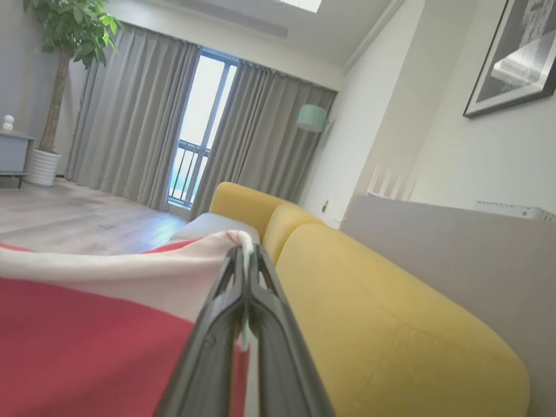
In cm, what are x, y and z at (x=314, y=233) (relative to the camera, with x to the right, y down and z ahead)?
(14.9, 10.4, 121.6)

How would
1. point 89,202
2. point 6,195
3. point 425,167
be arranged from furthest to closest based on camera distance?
point 89,202 → point 6,195 → point 425,167

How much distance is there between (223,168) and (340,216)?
2156mm

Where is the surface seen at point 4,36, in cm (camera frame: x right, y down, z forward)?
(-232.1, -149.0, 218.5)

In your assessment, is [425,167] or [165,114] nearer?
[425,167]

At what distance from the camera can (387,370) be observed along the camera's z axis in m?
0.430

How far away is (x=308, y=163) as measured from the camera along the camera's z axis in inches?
145.14

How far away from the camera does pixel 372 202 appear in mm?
1467

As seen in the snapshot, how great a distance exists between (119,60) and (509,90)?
150.85 inches

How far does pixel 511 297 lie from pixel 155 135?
3695mm

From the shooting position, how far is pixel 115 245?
1962 millimetres

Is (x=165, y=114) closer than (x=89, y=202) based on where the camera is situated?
No

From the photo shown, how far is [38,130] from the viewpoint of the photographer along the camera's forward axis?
2.825m

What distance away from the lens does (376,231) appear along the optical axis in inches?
51.20

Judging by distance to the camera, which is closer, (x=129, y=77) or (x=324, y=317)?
(x=324, y=317)

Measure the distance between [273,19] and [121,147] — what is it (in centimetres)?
227.9

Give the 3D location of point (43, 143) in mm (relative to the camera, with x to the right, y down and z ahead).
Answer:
(-2447, -689, 2732)

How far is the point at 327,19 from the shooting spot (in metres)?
2.823

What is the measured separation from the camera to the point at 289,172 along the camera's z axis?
3.668 metres

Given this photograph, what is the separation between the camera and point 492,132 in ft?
4.066

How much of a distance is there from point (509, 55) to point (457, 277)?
1.051 m

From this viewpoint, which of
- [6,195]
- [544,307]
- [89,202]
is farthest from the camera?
[89,202]

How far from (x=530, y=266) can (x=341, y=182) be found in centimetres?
149.5
